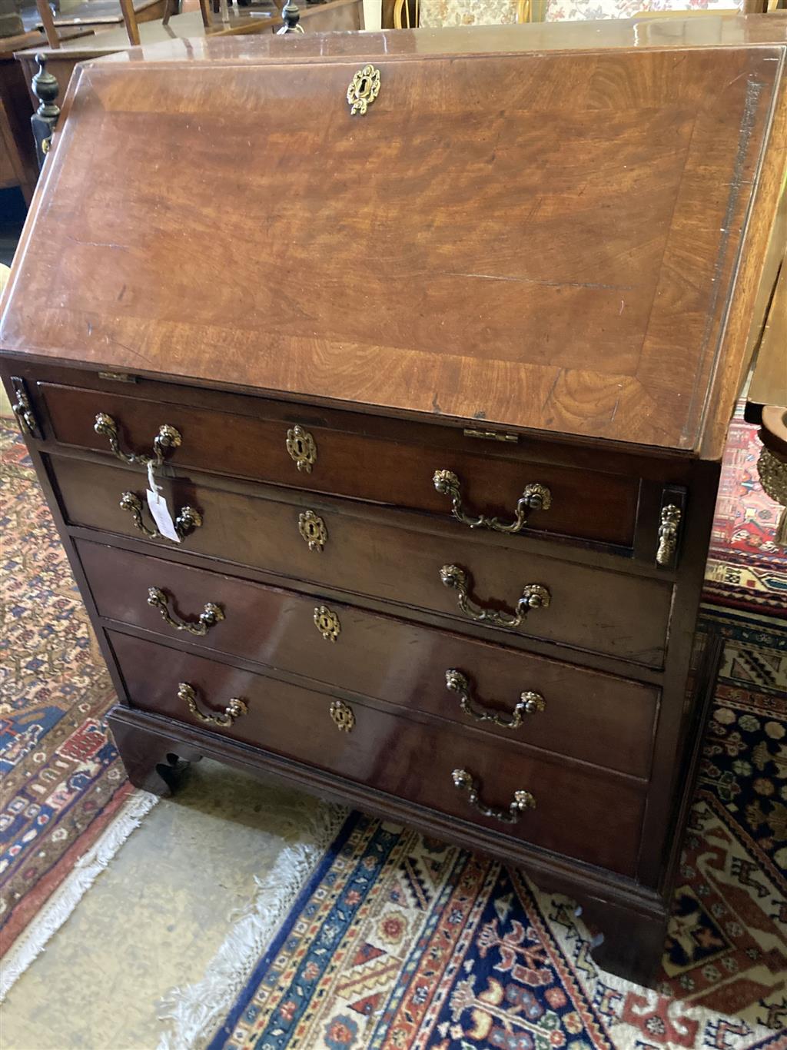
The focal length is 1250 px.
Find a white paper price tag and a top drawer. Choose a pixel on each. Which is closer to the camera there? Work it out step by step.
White paper price tag: pixel (160, 510), depth ~ 169.9 cm
Top drawer: pixel (356, 463), depth ~ 152.2 cm
Compare the depths: 152.2 < 169.9
Closer to the camera: top drawer
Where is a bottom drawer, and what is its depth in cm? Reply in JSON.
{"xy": [401, 753], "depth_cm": 180.1}
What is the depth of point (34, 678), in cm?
240.5
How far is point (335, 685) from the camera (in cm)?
178.3
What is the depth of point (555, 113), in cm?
144.4
